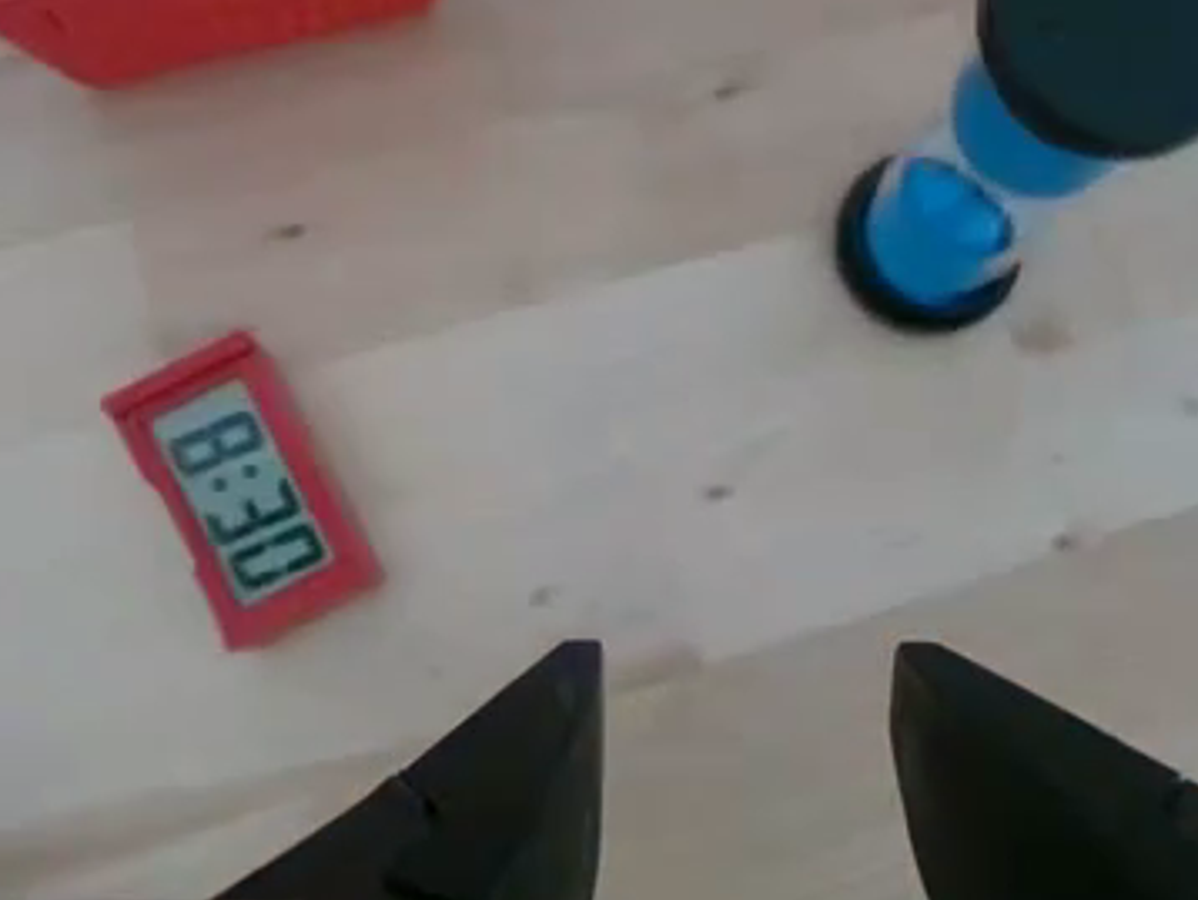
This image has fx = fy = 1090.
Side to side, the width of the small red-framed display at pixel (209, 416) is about 3.3 cm.
